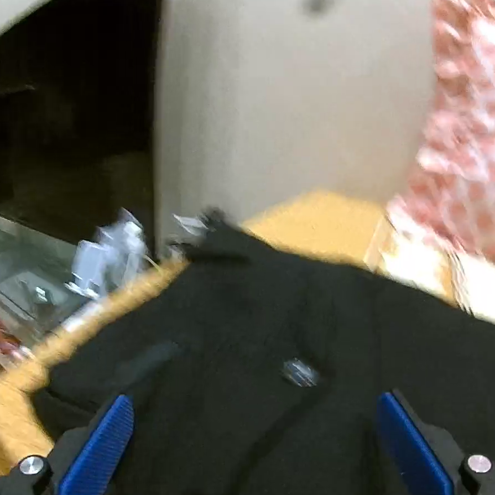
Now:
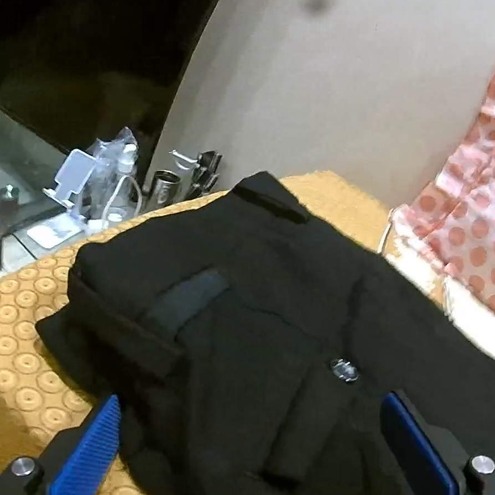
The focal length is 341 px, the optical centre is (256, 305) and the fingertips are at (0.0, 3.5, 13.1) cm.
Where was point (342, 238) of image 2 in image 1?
[299, 260]
